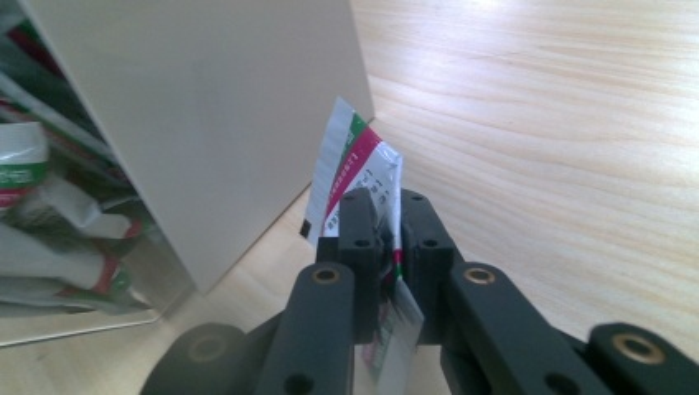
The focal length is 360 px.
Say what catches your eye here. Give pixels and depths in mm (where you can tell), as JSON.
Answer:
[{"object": "box", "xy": [198, 124], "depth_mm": 121}, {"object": "packet", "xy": [355, 175]}]

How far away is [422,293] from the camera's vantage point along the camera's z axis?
79mm

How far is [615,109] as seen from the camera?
0.164m

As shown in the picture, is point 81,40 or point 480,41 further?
point 480,41

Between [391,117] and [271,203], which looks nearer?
[271,203]

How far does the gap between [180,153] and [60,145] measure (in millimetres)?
32

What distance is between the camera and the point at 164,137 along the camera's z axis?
114 millimetres

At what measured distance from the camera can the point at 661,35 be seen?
0.184 metres

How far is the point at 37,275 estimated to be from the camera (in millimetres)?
111

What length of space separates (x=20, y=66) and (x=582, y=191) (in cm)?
19.0

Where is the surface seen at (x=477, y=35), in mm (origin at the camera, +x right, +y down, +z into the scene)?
(80, -100, 221)

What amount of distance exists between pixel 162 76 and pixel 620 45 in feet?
0.718

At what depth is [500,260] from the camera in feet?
0.447

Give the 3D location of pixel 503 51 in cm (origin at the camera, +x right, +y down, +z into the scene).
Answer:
(8.9, -8.4, 20.6)

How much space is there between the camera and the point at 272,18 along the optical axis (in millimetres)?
126

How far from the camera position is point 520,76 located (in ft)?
0.627

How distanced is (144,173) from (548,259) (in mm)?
144
